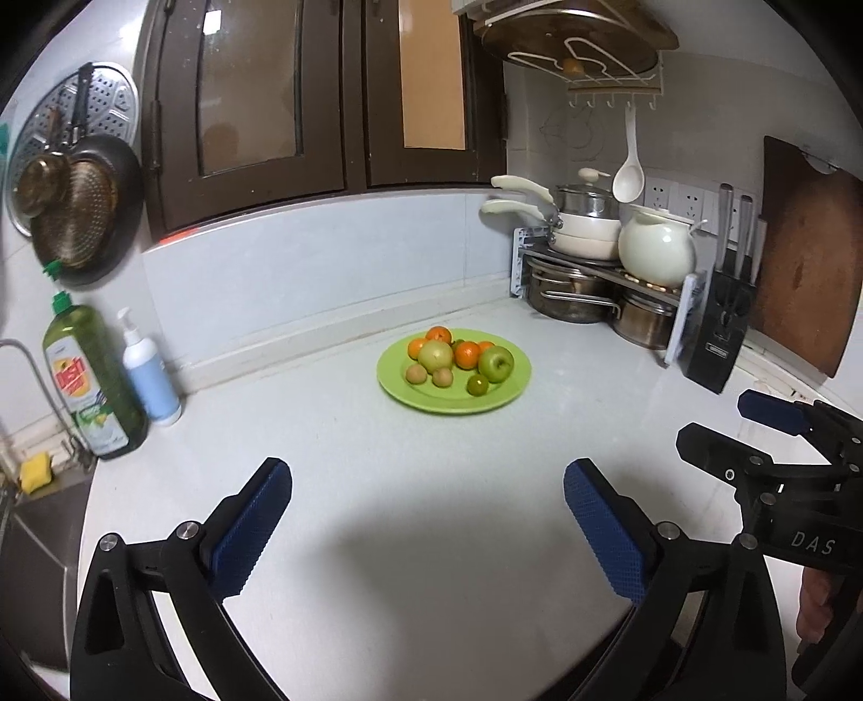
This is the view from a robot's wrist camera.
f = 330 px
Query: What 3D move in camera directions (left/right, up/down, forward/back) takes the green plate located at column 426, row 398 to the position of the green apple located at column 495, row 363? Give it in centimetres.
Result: 9.3 cm right, then 4.4 cm up, then 1.9 cm forward
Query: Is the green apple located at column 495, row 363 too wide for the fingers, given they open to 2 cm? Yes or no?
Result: yes
